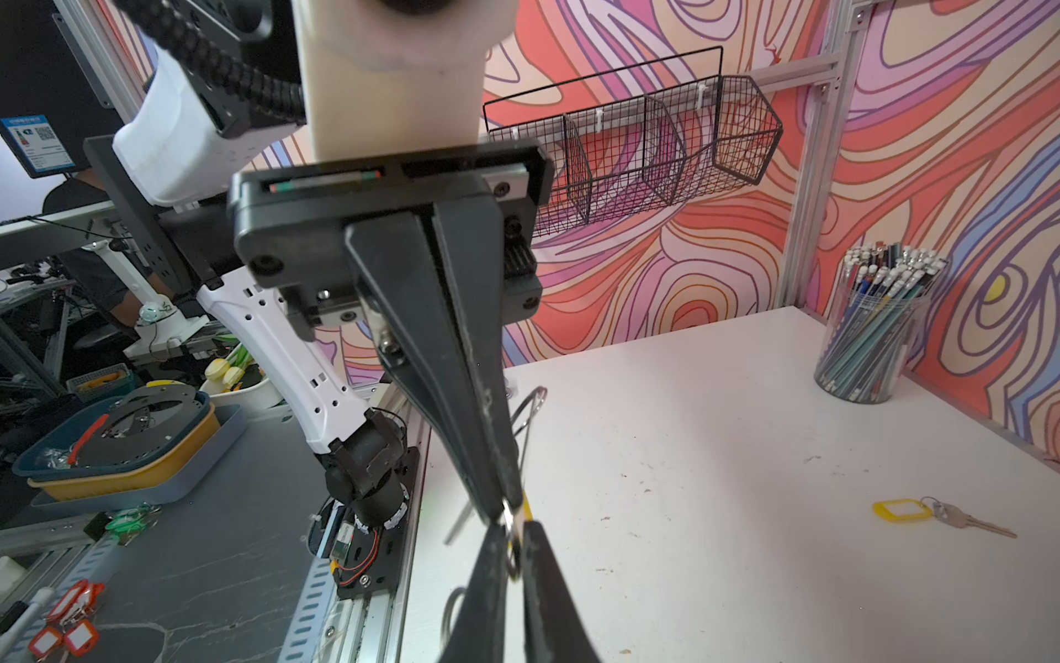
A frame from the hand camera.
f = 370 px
Query: Pulling the yellow tag located at (x=896, y=509) toward the side edge of the photo it's farthest from: left or right?
Result: Left
Query: Which way should the yellow tag located at (x=896, y=509) be pushed to move it toward the middle of the photo, right or left?
Result: Left
